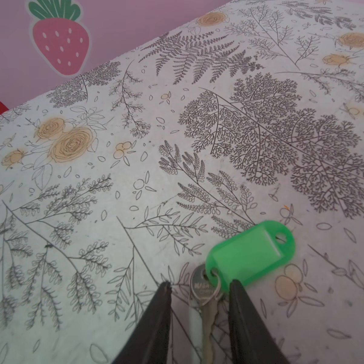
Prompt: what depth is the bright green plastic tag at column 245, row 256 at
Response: 0.105m

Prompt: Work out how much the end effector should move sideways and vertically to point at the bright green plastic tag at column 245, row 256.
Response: 0.024m to the right, 0.006m up

